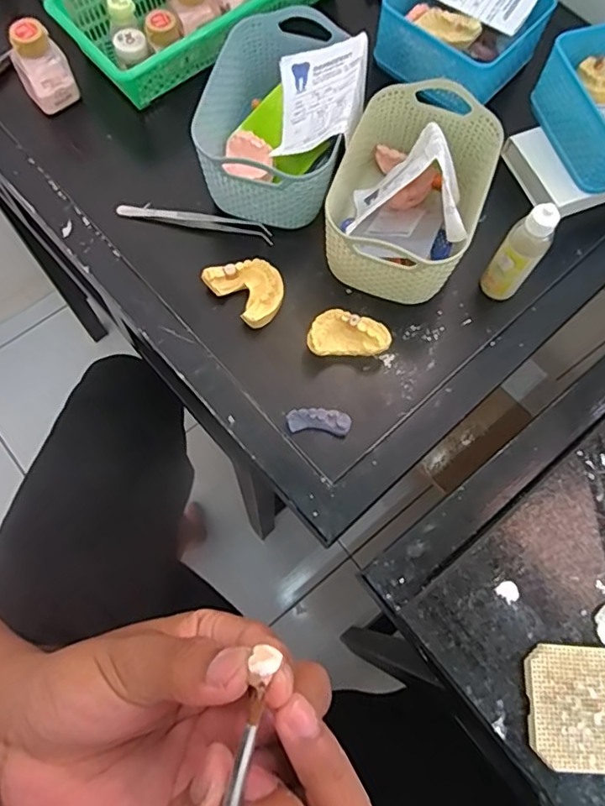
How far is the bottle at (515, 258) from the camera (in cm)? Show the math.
Edges: (556, 206), (487, 297)
Physical size across the line of sight ≈ 9.3 cm
Apparent size = sqrt((556 - 487)^2 + (297 - 206)^2) = 114 px
Focal length ≈ 570 px
Depth = focal length * physical size / apparent size = 570 * 9.3 / 114 = 46.5 cm
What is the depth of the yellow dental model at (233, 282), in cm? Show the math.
Edges: (203, 268), (265, 326)
Physical size across the line of sight ≈ 7.4 cm
Apparent size = sqrt((265 - 203)^2 + (326 - 268)^2) = 85 px
Depth = focal length * physical size / apparent size = 570 * 7.4 / 85 = 49.6 cm
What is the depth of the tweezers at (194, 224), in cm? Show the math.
Edges: (117, 206), (271, 235)
Physical size across the line of sight ≈ 14.5 cm
Apparent size = sqrt((271 - 117)^2 + (235 - 206)^2) = 157 px
Depth = focal length * physical size / apparent size = 570 * 14.5 / 157 = 52.6 cm
